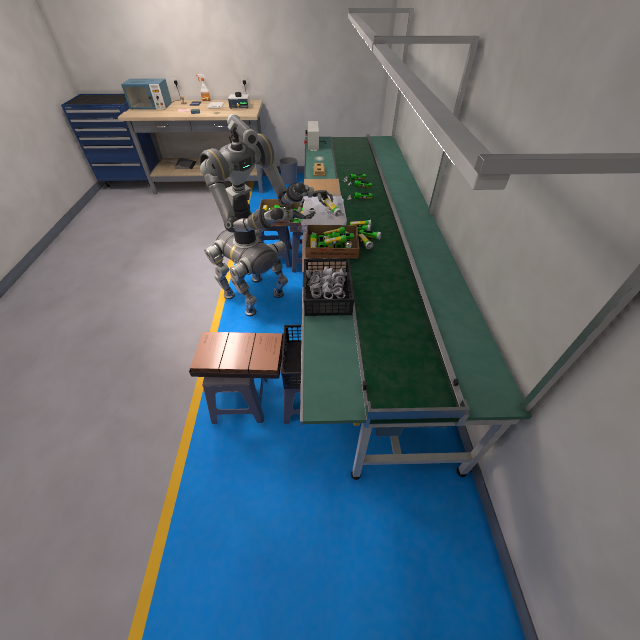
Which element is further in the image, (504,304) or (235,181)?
(235,181)

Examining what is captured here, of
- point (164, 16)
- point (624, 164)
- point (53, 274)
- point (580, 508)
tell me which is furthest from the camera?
point (164, 16)

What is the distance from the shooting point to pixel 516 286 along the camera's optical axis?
152.7 centimetres

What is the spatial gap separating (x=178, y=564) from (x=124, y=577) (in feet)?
0.83

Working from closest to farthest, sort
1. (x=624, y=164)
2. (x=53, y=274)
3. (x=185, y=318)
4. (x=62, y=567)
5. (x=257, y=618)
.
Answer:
1. (x=624, y=164)
2. (x=257, y=618)
3. (x=62, y=567)
4. (x=185, y=318)
5. (x=53, y=274)

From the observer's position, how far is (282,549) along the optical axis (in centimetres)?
171.3

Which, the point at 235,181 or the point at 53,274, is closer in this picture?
the point at 235,181

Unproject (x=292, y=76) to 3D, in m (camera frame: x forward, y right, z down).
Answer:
(3.958, -0.322, -2.855)

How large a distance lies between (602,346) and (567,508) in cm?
62.9

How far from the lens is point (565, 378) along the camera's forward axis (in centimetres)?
123.8

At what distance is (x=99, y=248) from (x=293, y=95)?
2.86 metres

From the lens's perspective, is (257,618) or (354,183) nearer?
(257,618)

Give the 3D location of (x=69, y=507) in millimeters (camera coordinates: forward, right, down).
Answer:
(1844, -1368, 1024)

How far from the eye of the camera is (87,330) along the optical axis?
273.0cm

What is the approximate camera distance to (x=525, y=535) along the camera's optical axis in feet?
4.89

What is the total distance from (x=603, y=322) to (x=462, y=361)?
2.065 ft

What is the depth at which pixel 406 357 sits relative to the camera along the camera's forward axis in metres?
1.61

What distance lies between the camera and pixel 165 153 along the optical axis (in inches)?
178.92

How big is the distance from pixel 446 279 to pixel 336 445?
120.7 centimetres

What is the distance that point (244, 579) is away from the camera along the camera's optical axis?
1629mm

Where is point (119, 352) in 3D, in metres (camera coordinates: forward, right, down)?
(2.577, -1.530, 0.248)

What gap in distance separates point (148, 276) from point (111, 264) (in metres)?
0.47

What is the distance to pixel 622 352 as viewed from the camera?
39.65 inches
